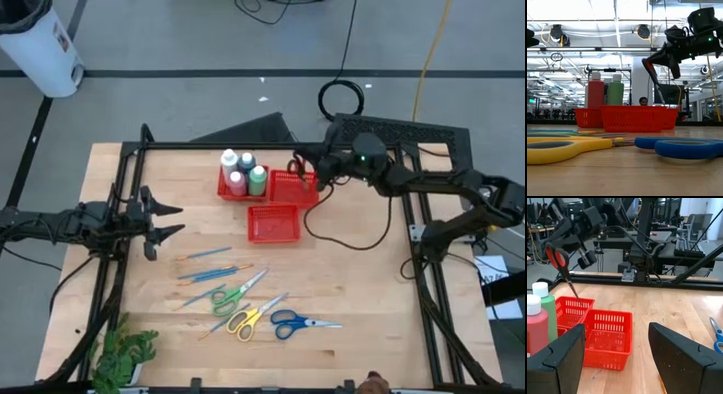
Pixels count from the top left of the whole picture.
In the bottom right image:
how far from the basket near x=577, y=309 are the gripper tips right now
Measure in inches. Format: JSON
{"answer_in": 16.5}
